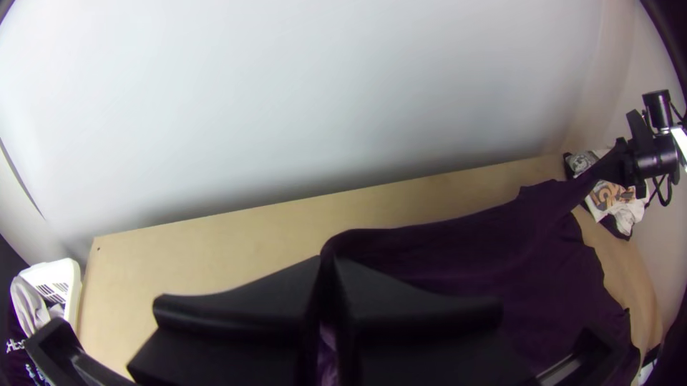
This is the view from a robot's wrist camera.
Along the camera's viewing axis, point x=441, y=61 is 35.2 centimetres out.
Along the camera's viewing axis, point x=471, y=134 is 49.4 centimetres out.
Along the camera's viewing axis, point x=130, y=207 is 39.7 centimetres out.
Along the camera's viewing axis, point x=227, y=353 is 3.6 centimetres out.
